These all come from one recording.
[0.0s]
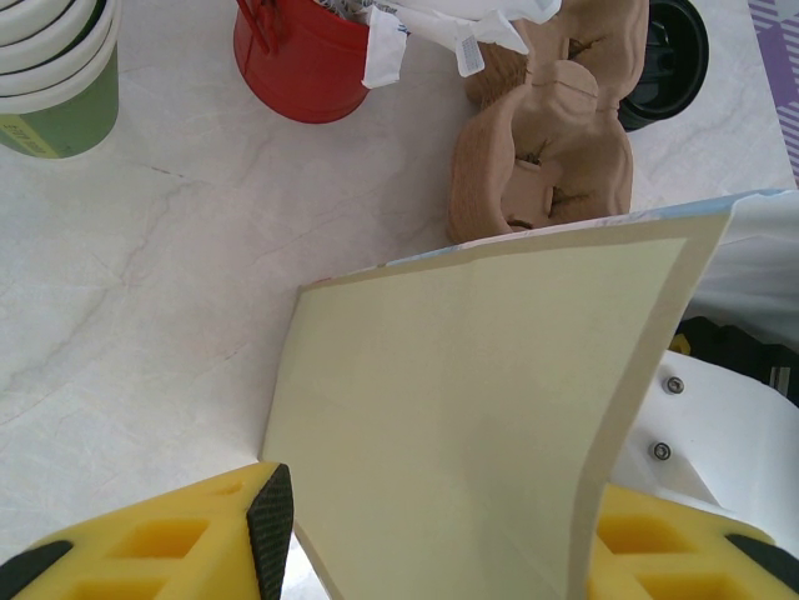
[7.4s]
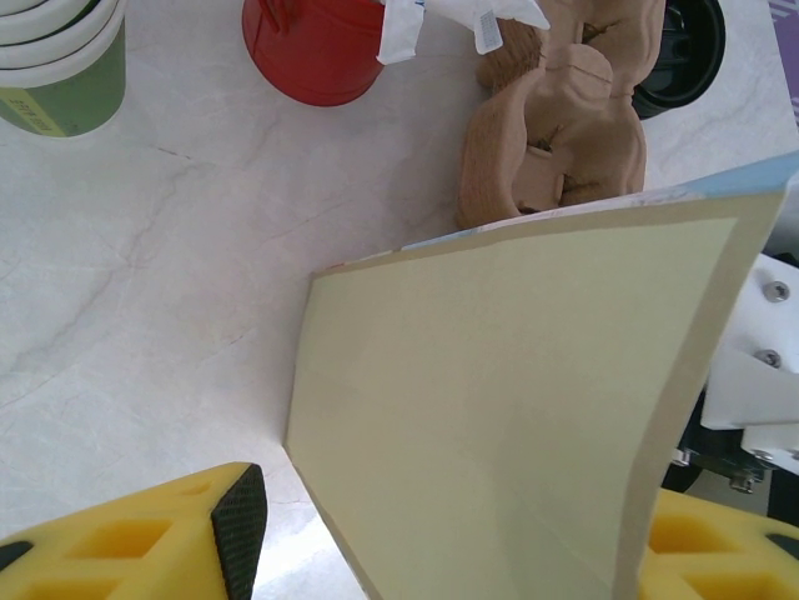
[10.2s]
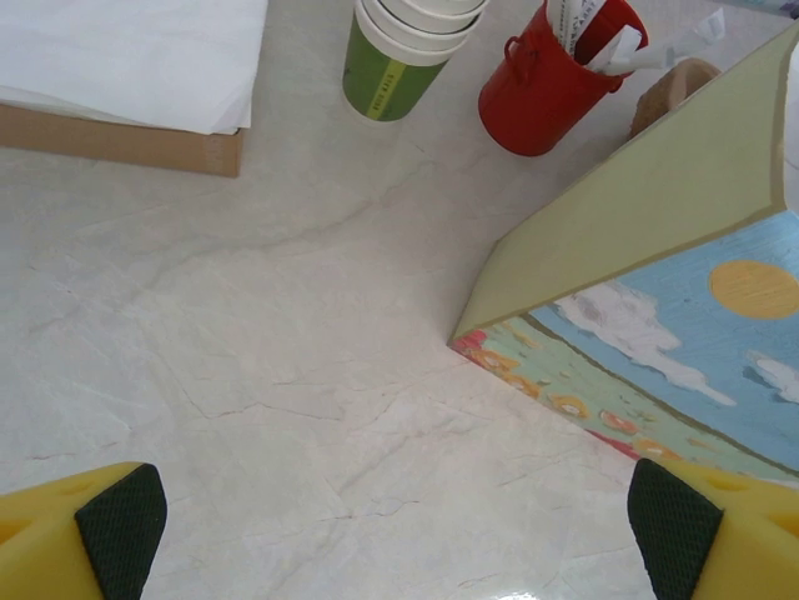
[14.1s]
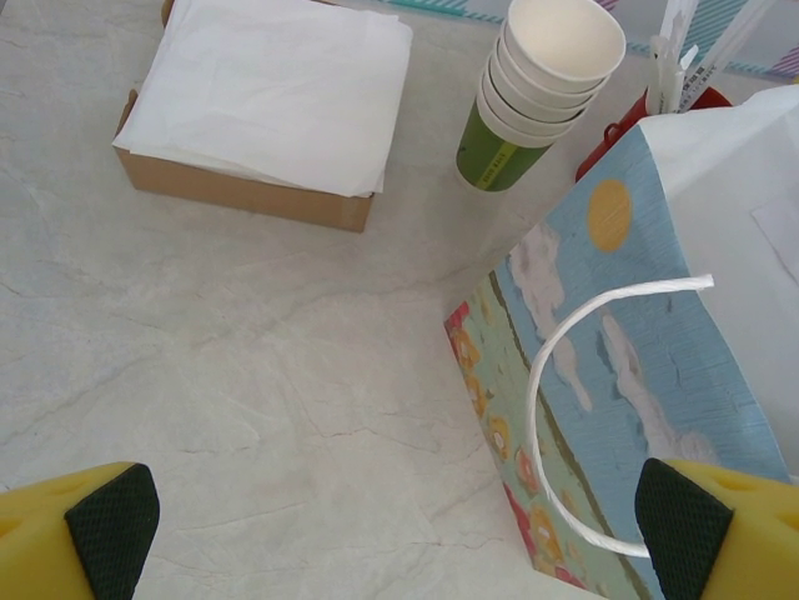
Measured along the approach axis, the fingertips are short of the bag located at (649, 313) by 100 mm.
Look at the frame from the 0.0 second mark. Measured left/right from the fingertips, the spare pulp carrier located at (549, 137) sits 99 mm right.
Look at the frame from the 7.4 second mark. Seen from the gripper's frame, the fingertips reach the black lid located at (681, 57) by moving 223 mm right, 78 mm up and 350 mm forward.
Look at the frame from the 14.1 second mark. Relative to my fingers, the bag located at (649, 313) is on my right.
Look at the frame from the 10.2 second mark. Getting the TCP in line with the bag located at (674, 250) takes 108 mm right and 8 mm up.
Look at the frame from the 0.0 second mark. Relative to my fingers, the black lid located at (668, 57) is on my right.
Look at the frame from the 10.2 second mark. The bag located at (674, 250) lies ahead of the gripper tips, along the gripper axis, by 108 mm.
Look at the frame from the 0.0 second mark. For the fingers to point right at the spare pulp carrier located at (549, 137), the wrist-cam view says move up.
